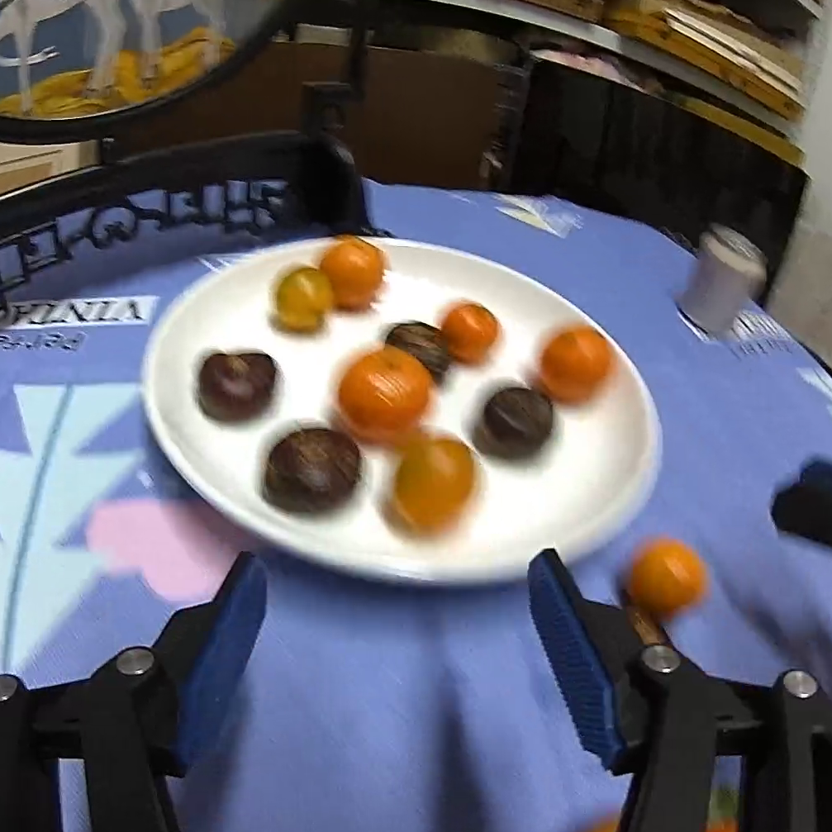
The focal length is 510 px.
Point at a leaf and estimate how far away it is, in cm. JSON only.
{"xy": [25, 582], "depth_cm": 15.6}
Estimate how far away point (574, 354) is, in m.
0.26
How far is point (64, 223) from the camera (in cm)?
25.5
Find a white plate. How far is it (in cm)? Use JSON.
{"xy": [594, 474], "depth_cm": 23.3}
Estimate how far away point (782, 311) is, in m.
1.25
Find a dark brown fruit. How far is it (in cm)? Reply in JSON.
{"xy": [314, 467], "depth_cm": 18.9}
